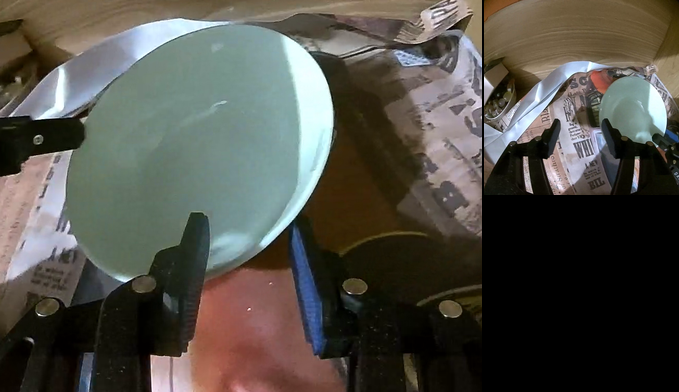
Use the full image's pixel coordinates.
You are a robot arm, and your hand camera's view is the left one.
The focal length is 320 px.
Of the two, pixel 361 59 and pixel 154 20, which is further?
pixel 154 20

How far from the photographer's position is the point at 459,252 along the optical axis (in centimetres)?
13.2

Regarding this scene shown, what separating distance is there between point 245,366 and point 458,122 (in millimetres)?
189

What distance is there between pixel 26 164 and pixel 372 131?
0.949ft

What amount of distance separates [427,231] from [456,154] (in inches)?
2.27

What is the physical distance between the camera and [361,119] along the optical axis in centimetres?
19.2

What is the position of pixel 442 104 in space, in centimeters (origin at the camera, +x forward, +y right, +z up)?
(18.2, 13.8, 5.7)

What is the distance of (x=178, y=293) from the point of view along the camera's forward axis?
0.265ft

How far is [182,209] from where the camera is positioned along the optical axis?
6.70 inches

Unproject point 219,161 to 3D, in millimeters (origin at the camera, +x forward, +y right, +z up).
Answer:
(183, -12, 20)

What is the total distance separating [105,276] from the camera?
0.577ft

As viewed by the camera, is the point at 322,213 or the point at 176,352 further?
the point at 322,213

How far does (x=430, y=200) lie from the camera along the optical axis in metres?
0.151

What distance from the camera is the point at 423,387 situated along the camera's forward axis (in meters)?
0.058

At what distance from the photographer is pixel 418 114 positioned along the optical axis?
183 mm

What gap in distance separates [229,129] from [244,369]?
132 millimetres

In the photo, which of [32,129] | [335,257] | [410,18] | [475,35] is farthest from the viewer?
[410,18]
